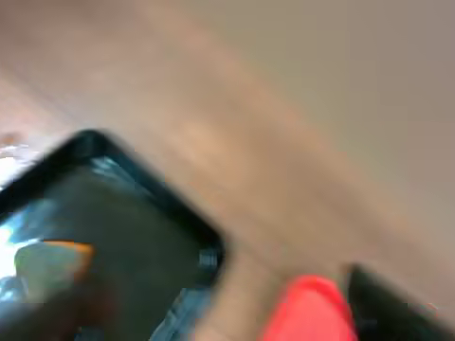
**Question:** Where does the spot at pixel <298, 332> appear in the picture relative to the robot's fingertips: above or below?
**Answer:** below

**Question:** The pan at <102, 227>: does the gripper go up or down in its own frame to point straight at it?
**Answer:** down

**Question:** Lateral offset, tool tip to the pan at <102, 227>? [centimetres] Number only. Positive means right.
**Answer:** -11.3

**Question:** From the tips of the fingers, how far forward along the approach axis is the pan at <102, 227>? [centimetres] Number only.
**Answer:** 16.0

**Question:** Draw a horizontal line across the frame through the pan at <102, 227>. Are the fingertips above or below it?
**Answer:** below

